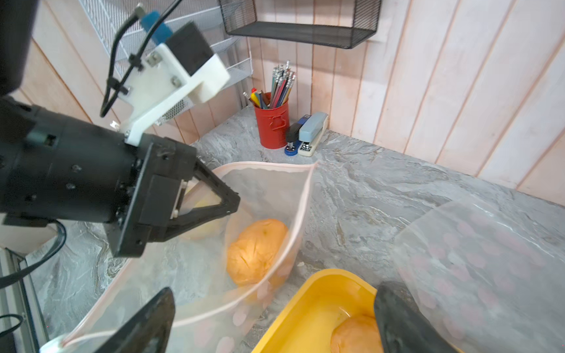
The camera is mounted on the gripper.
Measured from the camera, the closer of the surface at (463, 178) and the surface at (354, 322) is the surface at (354, 322).
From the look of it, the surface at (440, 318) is 32 centimetres from the camera.
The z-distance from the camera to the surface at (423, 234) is 41 centimetres.
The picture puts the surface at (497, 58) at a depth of 39 centimetres.
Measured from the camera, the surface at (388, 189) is 49 centimetres away.
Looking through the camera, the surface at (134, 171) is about 13 centimetres away.
